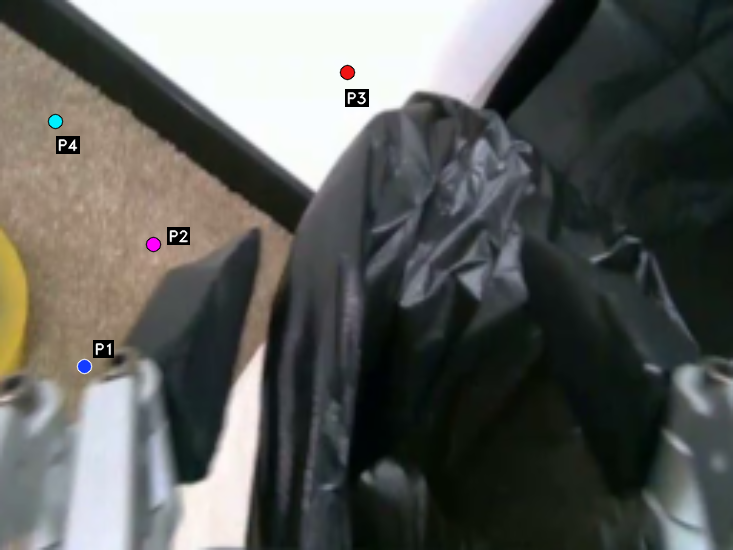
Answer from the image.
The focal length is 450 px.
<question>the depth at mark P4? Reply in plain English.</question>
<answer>Its depth is about 36.4cm.</answer>
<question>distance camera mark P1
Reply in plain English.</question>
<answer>I'd estimate 32.1cm.</answer>
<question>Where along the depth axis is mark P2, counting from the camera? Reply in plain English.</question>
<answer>Roughly 37.9cm.</answer>
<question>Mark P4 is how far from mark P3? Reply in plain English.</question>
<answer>Just about 24.9cm.</answer>
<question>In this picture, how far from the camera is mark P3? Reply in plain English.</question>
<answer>Estimated at 35.5cm.</answer>
